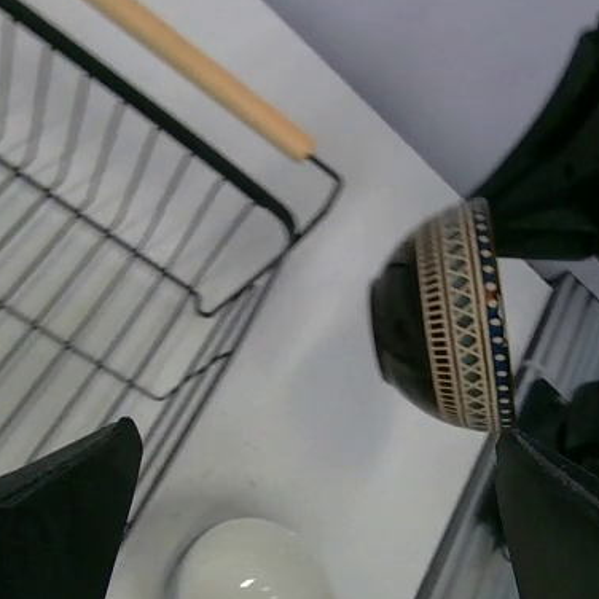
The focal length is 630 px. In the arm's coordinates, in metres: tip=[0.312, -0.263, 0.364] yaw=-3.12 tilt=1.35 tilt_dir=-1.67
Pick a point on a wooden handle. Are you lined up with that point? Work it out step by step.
Wooden handle: at (281, 131)
Where the gripper would land if it went straight down: (88, 579)
Gap right in the picture ≈ 0.040 m
Gap up in the picture ≈ 0.253 m
Picture right, in the arm's axes = (cos(yaw), sin(yaw)) = (cos(-3.12), sin(-3.12)) = (-1.000, -0.022)
Picture up, in the arm's axes = (-sin(yaw), cos(yaw)) = (0.022, -1.000)
Move = gap right · picture right + gap up · picture up = 0.040 · (-1.000, -0.022) + 0.253 · (0.022, -1.000) = (-0.034, -0.254) m
Goal = tip + move = (0.312, -0.263) + (-0.034, -0.254) = (0.278, -0.517) m
Length of the move = √((-0.034)² + (-0.254)²) = 0.256 m
Lined up (within 0.02 m)? 0.256 ≥ 0.02, so no
